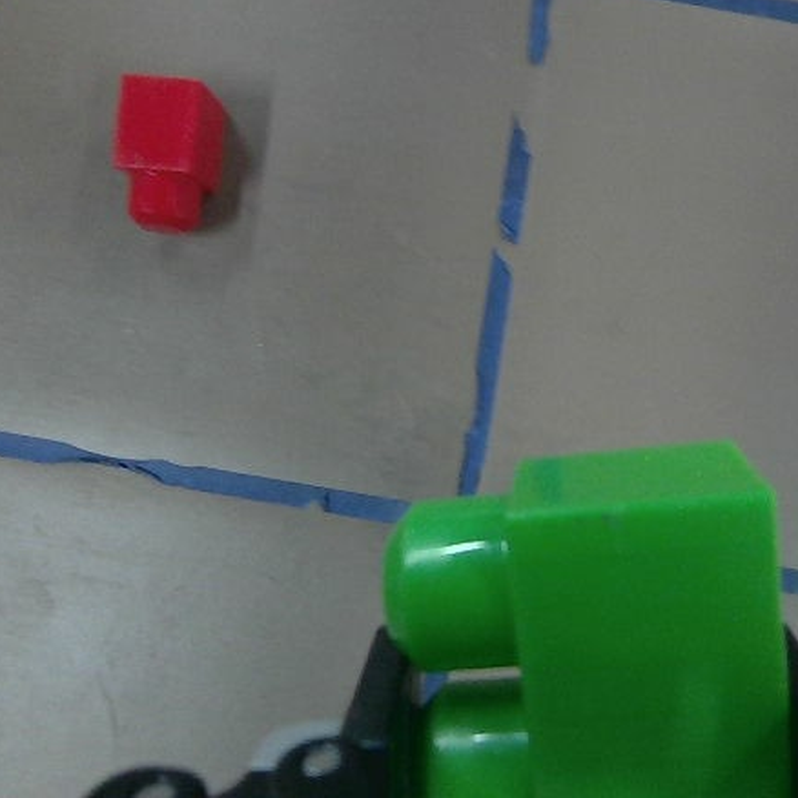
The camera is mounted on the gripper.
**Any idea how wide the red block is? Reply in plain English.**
About 4.0 centimeters.

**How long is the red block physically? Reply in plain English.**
Estimated 5.8 centimeters.

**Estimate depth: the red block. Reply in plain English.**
The camera is 32.4 centimeters from the red block.

